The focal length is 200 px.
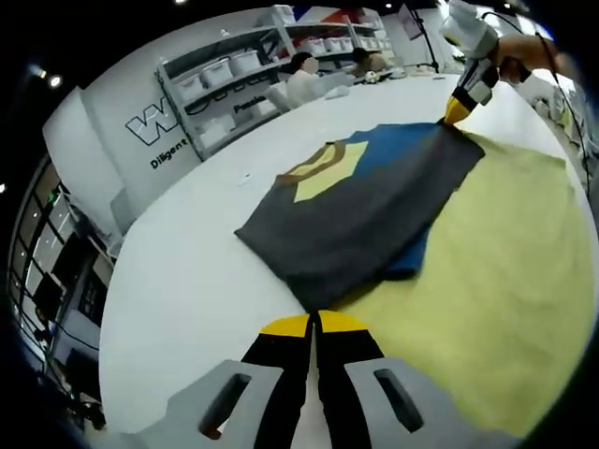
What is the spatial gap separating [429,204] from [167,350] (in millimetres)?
299

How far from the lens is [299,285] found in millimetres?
143

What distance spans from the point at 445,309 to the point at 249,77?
2.953 metres

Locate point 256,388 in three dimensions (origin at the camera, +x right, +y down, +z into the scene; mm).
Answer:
(-15, 51, 45)

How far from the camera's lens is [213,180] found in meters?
0.488

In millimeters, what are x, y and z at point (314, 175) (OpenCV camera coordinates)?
(13, -68, 269)

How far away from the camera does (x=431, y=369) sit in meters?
0.070

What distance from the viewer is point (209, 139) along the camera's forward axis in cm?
166.1

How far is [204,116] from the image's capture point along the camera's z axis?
6.560 ft

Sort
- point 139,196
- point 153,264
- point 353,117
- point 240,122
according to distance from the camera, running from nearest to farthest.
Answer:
1. point 153,264
2. point 353,117
3. point 139,196
4. point 240,122

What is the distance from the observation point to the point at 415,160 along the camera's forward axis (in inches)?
8.31

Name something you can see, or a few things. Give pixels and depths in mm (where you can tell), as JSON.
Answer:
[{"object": "pale yellow template sheet", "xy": [504, 271]}, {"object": "brown neckband", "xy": [323, 163], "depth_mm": 288}]

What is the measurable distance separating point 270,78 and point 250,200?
2976mm

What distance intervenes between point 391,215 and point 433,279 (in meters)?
0.070

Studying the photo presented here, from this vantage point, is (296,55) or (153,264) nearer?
(153,264)

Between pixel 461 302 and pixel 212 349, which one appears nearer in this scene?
pixel 461 302

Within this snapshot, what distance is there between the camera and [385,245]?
0.141 metres

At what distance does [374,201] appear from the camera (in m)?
0.183
